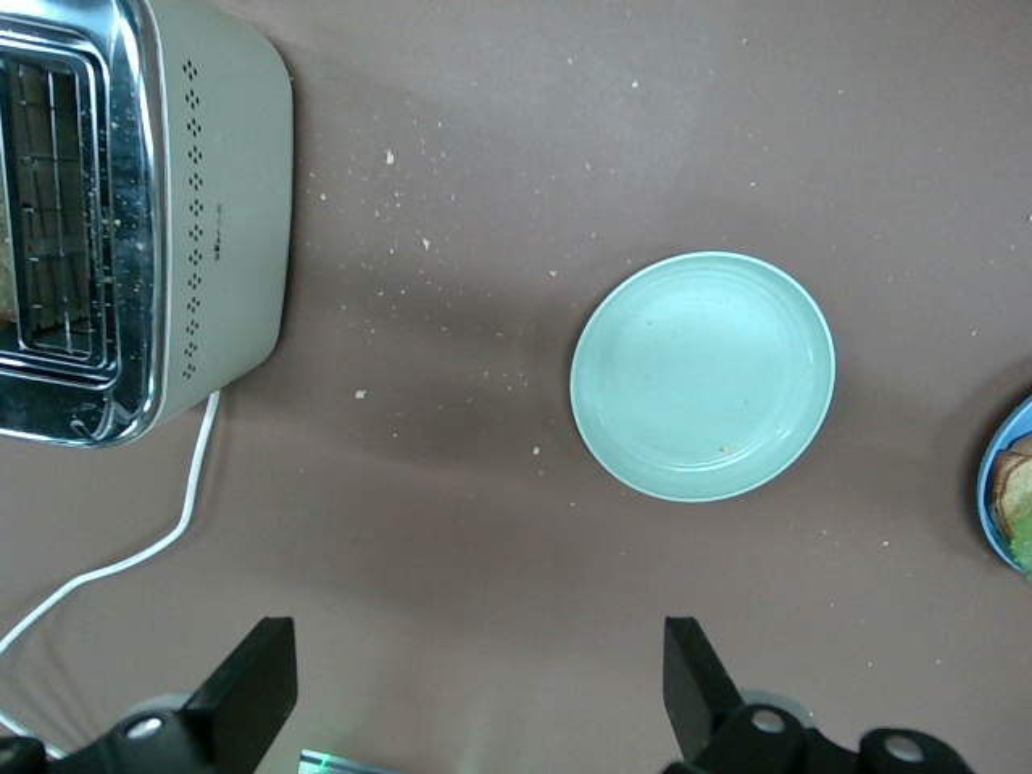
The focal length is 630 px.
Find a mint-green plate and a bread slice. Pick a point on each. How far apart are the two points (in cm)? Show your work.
Mint-green plate: at (703, 371), depth: about 48.8 cm
Bread slice: at (1005, 487), depth: about 48.8 cm
Gap across the image: about 25.6 cm
Depth gap = 48.8 - 48.8 = 0.0 cm
Total distance = sqrt(gap across the image^2 + depth gap^2) = sqrt(25.6^2 + 0.0^2) = 25.6 cm
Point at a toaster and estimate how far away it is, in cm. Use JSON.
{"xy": [149, 112], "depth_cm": 28.3}
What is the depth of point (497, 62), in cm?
43.0
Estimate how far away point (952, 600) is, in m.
0.55
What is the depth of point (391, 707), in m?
0.61
